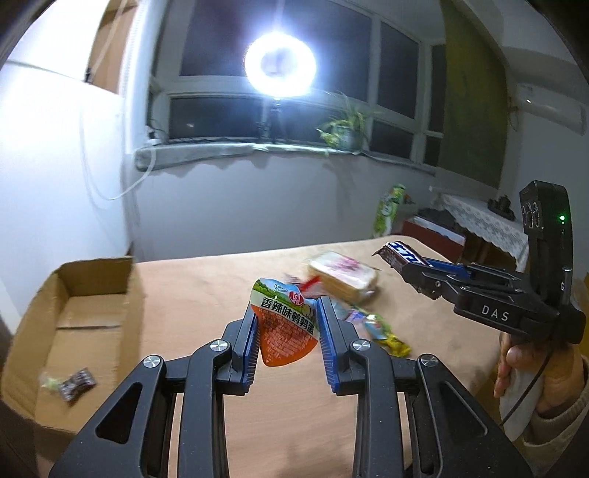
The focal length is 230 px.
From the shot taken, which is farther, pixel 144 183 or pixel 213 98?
pixel 213 98

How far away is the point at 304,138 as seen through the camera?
5.092ft

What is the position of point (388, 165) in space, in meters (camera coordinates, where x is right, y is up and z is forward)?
(0.482, 0.392, 0.994)

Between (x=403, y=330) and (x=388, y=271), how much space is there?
0.549ft

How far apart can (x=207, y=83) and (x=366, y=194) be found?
121.0cm

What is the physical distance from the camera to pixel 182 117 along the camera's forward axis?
3.916 feet

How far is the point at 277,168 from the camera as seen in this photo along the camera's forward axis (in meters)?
0.809

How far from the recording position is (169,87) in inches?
40.31

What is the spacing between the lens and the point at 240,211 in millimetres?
820

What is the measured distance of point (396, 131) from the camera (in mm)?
1806

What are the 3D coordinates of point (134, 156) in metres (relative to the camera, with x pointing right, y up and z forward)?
(-0.516, 0.295, 0.580)

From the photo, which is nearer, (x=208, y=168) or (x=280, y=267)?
(x=280, y=267)

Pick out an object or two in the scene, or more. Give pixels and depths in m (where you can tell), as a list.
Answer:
- cardboard box (92,294)
- orange snack cup (286,331): 0.105 m

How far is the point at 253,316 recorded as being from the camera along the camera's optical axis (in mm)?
102

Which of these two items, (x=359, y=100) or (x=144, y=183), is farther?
(x=359, y=100)

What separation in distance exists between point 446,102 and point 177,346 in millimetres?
1544

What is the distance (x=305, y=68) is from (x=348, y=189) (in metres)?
0.568

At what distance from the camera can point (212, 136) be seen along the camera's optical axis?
1338mm
